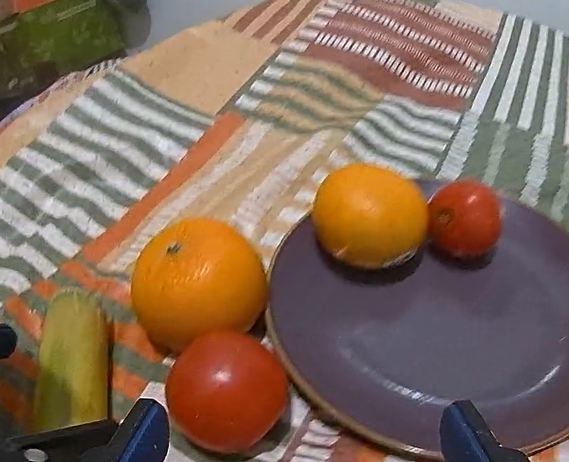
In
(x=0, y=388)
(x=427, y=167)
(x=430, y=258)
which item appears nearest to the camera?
(x=0, y=388)

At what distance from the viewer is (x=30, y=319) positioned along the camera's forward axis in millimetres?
220

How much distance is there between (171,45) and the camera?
40.8cm

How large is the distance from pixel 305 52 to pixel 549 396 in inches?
14.94

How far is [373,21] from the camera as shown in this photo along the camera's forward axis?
44.4cm

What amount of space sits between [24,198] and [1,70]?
132.2 centimetres

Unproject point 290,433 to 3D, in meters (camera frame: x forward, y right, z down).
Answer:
(0.169, 0.002, 0.085)

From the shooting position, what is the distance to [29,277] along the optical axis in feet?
0.79

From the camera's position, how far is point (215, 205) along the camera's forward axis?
288mm

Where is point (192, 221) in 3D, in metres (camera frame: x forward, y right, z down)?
(0.206, -0.044, -0.005)

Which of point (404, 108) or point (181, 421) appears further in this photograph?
point (404, 108)

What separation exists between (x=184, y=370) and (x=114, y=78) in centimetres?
31.6

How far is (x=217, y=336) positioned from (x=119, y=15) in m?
1.60

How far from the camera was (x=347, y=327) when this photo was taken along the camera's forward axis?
206mm

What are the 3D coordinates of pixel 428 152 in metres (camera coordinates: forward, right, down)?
(0.345, 0.118, -0.068)

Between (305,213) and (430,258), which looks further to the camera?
(305,213)

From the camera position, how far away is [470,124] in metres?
0.37

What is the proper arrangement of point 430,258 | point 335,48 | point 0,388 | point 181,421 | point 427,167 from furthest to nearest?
point 335,48 > point 427,167 > point 430,258 > point 0,388 > point 181,421

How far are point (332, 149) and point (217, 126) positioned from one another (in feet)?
0.35

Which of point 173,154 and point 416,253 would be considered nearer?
point 416,253

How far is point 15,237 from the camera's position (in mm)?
278

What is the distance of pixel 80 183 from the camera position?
313mm

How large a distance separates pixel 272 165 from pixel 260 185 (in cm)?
2.9
